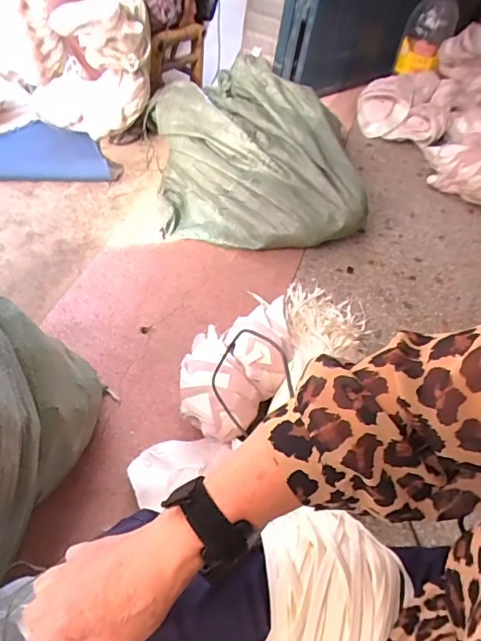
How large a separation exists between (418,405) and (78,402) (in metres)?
0.586

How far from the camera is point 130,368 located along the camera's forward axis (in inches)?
40.29

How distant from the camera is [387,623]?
1.131 ft

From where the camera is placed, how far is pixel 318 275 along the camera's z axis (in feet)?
4.277

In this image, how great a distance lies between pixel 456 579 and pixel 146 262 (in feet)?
3.584

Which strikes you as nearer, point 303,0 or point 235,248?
point 235,248

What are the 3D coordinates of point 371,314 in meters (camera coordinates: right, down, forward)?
(0.348, -0.016, 1.235)

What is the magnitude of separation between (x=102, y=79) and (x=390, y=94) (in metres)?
1.279

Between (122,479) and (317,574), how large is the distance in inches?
23.18

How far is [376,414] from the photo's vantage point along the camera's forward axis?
283mm

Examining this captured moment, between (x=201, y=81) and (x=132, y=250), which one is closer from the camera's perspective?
(x=132, y=250)

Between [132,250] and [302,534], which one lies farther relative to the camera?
[132,250]

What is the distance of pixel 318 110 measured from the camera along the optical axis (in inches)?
55.91

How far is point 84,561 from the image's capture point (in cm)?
32.0

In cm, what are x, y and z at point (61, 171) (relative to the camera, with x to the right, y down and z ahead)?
(-59.0, -49.1, 152.3)

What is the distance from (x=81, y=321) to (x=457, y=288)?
3.426 ft

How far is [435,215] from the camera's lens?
1.599m

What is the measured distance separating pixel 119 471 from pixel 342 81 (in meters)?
2.074

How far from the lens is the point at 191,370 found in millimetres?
893

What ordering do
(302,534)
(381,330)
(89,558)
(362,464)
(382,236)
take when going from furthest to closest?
1. (382,236)
2. (381,330)
3. (302,534)
4. (89,558)
5. (362,464)

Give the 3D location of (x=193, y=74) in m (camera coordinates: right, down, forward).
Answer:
(-0.192, -0.996, 1.878)

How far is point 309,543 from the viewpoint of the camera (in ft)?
1.328

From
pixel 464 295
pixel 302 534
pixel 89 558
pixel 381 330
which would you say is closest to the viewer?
pixel 89 558
